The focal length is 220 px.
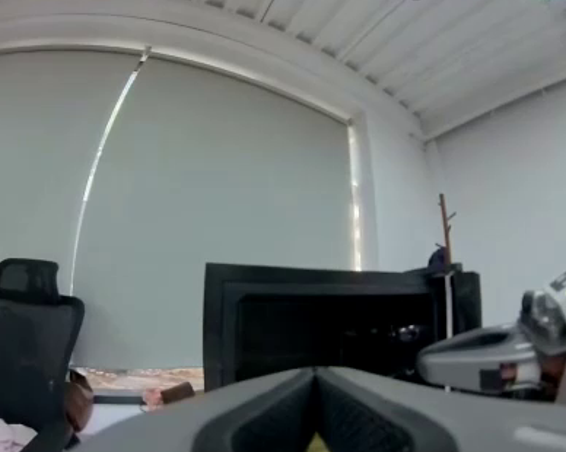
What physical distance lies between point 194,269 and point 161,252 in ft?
0.60

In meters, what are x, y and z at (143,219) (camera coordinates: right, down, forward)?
(-0.698, -0.049, 1.030)

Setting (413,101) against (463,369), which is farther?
(413,101)

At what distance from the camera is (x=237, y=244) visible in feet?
3.95

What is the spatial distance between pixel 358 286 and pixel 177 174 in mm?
1178

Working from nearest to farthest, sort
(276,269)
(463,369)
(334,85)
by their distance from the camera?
(463,369), (276,269), (334,85)

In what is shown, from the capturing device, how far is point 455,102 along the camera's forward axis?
176.3cm

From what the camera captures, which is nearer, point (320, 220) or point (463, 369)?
point (463, 369)

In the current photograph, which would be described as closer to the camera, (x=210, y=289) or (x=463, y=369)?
(x=463, y=369)

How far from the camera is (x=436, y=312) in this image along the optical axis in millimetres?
295

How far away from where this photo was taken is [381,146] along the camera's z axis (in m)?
1.74

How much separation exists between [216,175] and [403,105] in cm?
196.6

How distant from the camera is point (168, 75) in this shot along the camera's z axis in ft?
4.21

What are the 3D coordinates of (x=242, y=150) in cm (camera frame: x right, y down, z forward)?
(-25.2, -47.2, 137.1)

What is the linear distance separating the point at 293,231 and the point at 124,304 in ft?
3.31

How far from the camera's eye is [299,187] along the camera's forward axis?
148.6 cm

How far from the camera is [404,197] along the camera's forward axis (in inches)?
67.80

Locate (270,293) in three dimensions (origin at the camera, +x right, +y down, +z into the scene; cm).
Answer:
(-1.5, 7.6, 24.1)

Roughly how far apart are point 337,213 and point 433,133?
1555mm

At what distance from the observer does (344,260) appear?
4.918 feet

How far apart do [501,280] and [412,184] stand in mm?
1177

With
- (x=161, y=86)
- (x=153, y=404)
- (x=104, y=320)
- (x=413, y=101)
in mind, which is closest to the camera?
(x=153, y=404)

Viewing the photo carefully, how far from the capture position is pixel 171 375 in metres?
1.15
